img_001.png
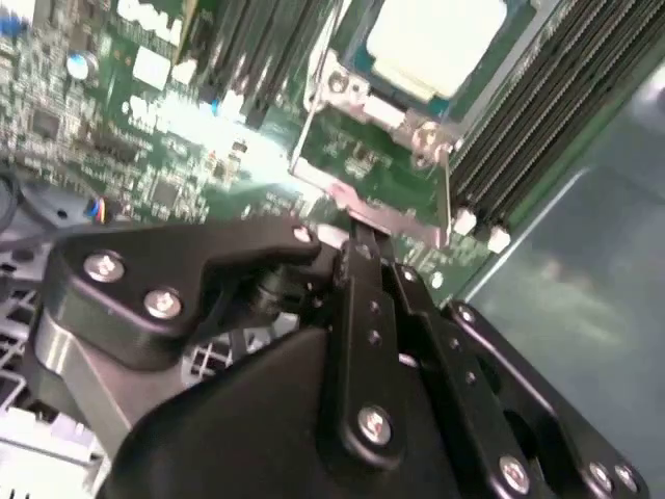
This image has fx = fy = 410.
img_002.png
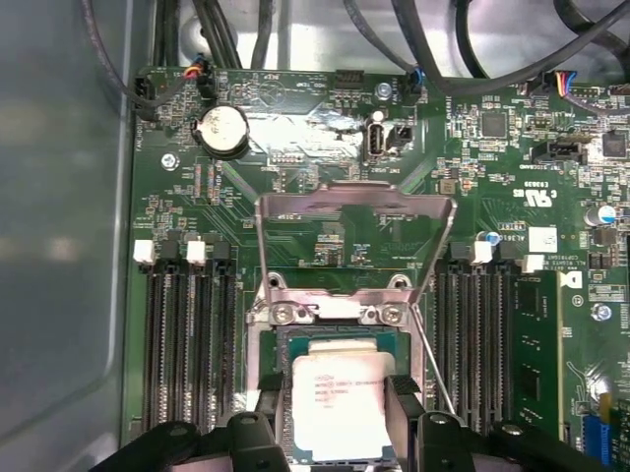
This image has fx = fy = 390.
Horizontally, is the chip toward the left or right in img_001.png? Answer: left
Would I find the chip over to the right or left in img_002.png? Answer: right
